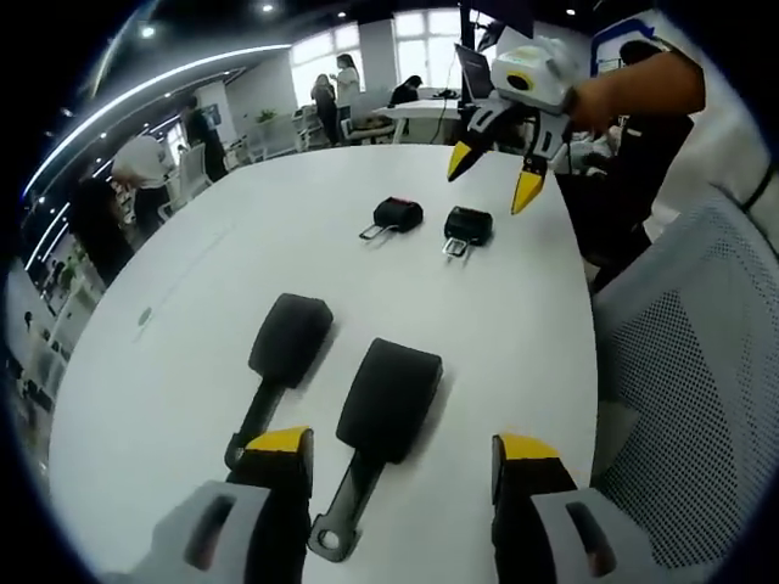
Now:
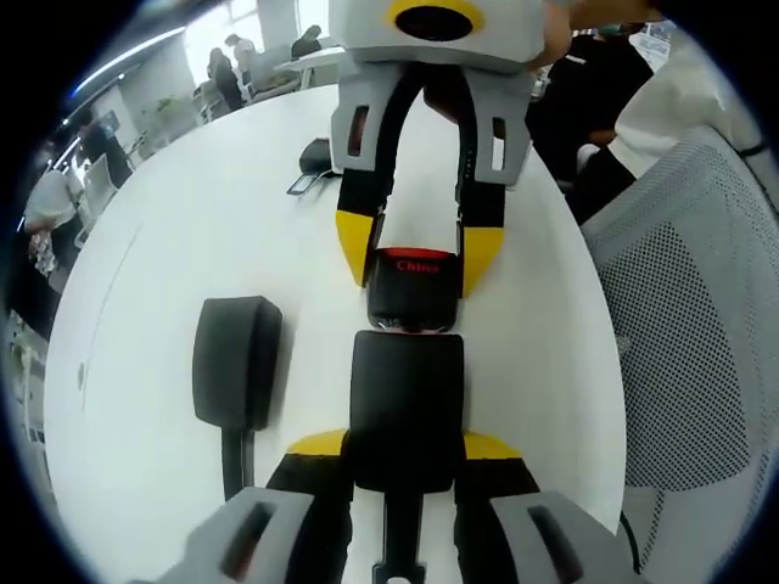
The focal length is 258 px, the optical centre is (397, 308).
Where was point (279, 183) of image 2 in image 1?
[355, 225]
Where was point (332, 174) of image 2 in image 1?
[396, 229]
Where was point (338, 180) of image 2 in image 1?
[399, 234]
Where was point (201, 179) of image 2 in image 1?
[292, 203]
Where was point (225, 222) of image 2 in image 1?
[308, 243]
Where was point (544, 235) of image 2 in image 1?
[553, 302]
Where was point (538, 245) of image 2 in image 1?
[544, 308]
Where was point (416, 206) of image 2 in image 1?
[452, 264]
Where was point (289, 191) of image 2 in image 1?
[360, 235]
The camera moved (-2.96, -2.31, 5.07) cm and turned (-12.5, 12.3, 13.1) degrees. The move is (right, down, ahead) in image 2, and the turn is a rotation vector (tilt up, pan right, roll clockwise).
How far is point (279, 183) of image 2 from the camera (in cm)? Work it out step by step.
Same point in image 1: (355, 225)
Lens distortion: too large to triangulate
Depth ≈ 20.2 cm
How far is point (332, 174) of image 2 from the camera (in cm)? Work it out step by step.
Same point in image 1: (396, 229)
Lens distortion: too large to triangulate
Depth ≈ 20.2 cm
